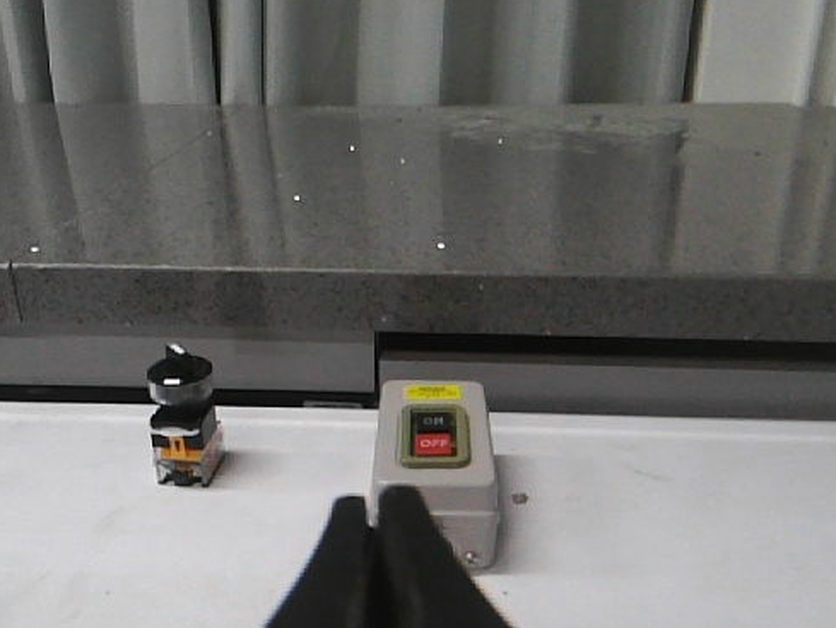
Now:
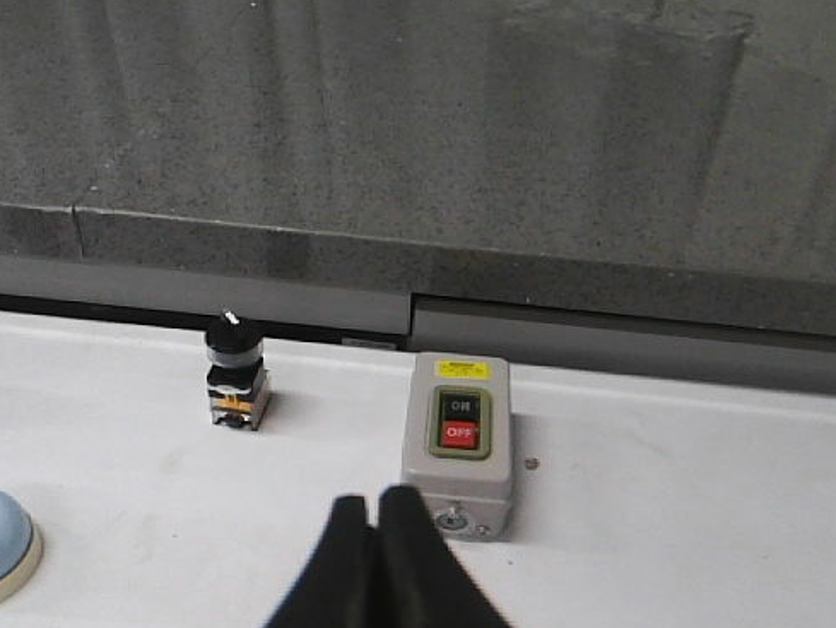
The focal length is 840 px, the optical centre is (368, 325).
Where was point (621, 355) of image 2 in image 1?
[605, 392]
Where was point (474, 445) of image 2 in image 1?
[451, 453]
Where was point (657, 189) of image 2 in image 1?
[618, 226]
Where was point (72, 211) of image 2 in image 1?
[9, 267]
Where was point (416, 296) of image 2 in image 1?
[379, 337]
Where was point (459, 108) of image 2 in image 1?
[412, 185]
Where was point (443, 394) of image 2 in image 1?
[414, 412]
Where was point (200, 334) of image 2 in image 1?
[146, 400]
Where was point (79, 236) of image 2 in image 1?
[16, 297]
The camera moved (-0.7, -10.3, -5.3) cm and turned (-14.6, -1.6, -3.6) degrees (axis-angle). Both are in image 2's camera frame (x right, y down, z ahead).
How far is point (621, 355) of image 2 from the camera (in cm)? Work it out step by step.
Same point in image 1: (605, 392)
Lens distortion: small
Without the rotation = (605, 392) rotated by (14.6, 1.6, 3.6) degrees = (635, 192)
Disparity in y = 192 - 355 = -163 px
Pixels from centre = 192 - 325 = -133 px
Depth = (focal length × move down - pixels from centre × move ahead) / disparity = (840 × (-10.3) - (-133) × (-5.3)) / (-163) = (-8652 - 704.9) / (-163) = -9356.9 / (-163) = 57.4 cm
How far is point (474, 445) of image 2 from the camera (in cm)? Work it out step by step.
Same point in image 1: (451, 453)
Lens distortion: small
Without the rotation = (451, 453) rotated by (14.6, 1.6, 3.6) degrees = (473, 244)
Disparity in y = 244 - 445 = -201 px
Pixels from centre = 244 - 325 = -81 px
Depth = (focal length × move down - pixels from centre × move ahead) / disparity = (840 × (-10.3) - (-81) × (-5.3)) / (-201) = (-8652 - 429.3) / (-201) = -9081.3 / (-201) = 45.2 cm
